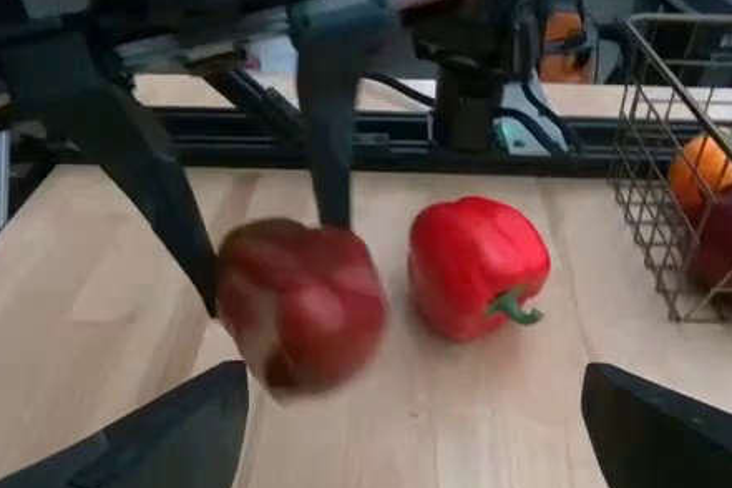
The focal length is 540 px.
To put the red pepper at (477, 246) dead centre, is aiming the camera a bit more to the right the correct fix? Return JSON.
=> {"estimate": "yes"}
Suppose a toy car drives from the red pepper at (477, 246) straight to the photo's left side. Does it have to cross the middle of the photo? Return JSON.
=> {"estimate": "yes"}
